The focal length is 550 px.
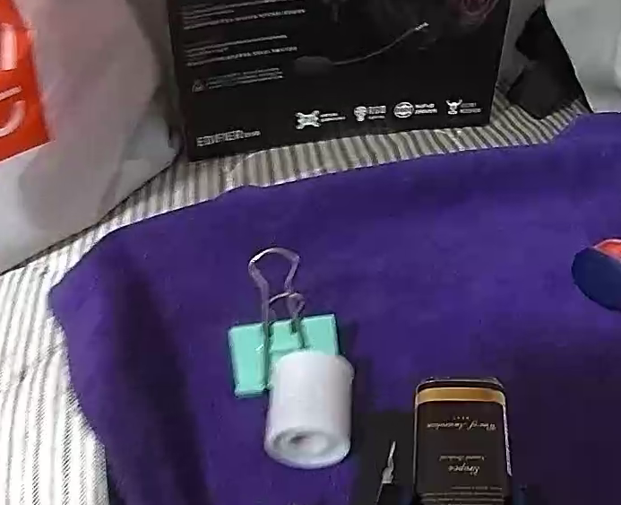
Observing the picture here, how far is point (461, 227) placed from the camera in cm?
27.6

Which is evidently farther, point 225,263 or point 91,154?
point 91,154

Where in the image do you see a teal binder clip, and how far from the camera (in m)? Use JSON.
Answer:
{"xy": [282, 349], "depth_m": 0.211}

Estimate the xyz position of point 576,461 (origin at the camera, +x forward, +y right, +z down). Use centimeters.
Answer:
(17.5, 9.7, 7.6)

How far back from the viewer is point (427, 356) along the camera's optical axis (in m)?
0.22

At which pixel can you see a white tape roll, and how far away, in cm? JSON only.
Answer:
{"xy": [311, 407], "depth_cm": 17.7}

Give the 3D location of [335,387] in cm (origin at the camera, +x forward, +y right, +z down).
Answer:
(18.5, 0.8, 4.6)

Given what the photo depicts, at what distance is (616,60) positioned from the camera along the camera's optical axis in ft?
0.99

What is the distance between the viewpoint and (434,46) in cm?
32.9

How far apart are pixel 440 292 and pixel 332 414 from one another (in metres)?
0.09

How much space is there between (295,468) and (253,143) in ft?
0.75

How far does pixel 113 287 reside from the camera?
228 millimetres

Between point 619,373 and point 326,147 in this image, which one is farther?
point 326,147

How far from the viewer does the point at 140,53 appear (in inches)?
11.65

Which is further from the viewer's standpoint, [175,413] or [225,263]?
[225,263]

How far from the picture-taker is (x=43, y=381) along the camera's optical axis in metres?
0.24

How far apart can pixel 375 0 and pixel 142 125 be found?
0.504 ft

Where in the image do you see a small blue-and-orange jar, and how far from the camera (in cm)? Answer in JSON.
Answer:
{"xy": [616, 273], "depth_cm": 22.2}

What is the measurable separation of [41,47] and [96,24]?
1.70 inches

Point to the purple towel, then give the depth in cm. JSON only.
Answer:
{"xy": [470, 241], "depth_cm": 27.0}

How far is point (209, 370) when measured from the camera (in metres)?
0.23
